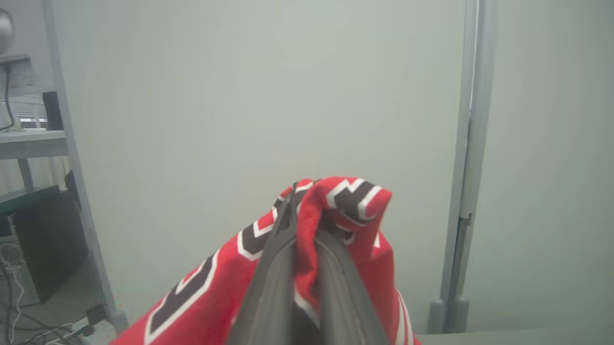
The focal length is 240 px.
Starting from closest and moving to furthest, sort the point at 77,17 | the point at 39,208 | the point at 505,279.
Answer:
the point at 77,17 < the point at 505,279 < the point at 39,208

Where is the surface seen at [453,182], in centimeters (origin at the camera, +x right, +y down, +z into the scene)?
(36.3, 3.9, 58.1)

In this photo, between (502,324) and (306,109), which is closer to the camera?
(306,109)

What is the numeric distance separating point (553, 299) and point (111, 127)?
1.270 metres

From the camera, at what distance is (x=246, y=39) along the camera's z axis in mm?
501

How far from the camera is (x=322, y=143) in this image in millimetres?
559

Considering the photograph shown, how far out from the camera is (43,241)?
1091 mm

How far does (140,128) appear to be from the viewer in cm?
55.0

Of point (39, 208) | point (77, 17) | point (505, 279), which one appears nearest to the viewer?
point (77, 17)

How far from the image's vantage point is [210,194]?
58.7 cm

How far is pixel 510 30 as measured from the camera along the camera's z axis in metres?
0.491

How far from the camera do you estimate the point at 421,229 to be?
0.607m

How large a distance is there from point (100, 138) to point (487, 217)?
0.983m

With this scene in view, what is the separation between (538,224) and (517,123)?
0.282 metres

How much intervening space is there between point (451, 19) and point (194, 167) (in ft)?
2.152

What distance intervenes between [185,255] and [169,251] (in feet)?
0.146

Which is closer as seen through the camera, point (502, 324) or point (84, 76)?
point (84, 76)

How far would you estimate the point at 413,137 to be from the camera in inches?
21.83

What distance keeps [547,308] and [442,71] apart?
2.475ft

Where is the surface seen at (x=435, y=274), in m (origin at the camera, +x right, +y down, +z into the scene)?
(0.350, 0.292, 0.633)

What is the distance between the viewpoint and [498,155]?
0.566 meters

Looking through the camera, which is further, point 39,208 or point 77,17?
point 39,208

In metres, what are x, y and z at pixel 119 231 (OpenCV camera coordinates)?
(-0.489, 0.171, 0.611)
